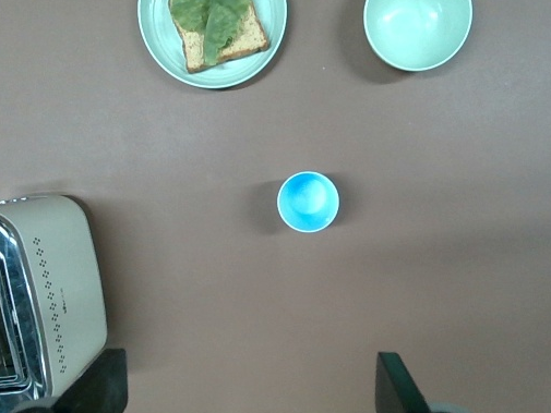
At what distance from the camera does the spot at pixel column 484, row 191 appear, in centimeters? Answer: about 60.8 cm
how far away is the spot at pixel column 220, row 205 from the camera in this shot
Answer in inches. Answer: about 24.4 in
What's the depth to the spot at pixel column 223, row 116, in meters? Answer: about 0.605 m
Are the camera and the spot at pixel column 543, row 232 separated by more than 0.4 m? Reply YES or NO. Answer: YES
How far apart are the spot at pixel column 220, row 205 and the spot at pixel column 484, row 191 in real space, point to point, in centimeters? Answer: about 38.4 cm
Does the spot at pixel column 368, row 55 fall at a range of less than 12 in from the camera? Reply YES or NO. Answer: NO
